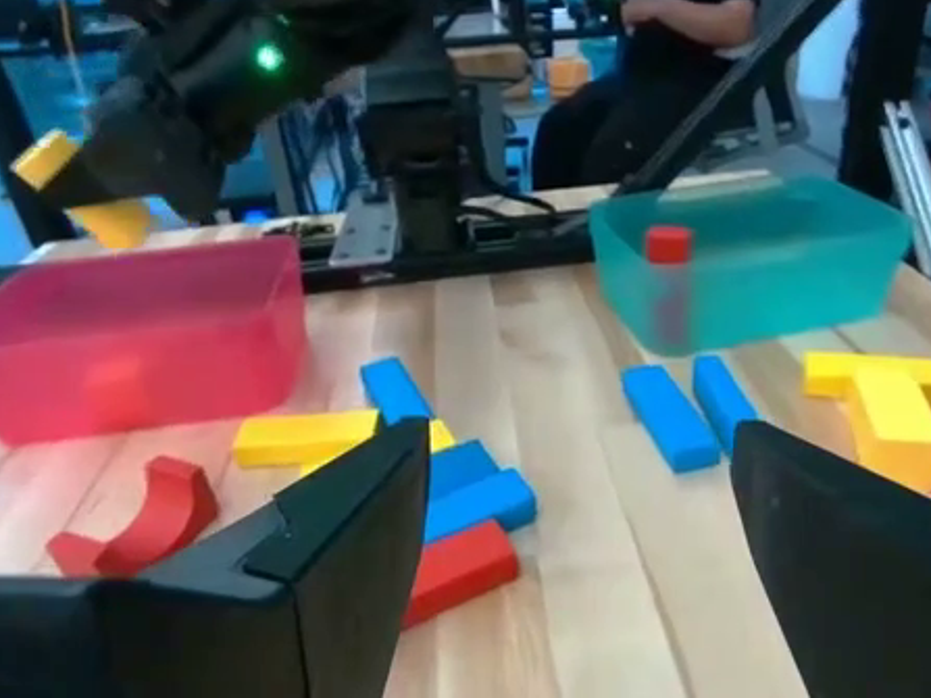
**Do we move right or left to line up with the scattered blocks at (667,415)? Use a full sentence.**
Relative to the end effector, the scattered blocks at (667,415) falls on the right.

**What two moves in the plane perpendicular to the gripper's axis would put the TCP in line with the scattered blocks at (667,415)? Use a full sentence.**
The in-plane displacement from the gripper axis to the scattered blocks at (667,415) amounts to 64mm to the right and 107mm down.

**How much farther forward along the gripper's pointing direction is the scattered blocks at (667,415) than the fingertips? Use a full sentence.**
Projected onto the approach axis, the distance from the fingertips to the scattered blocks at (667,415) comes to 219mm.

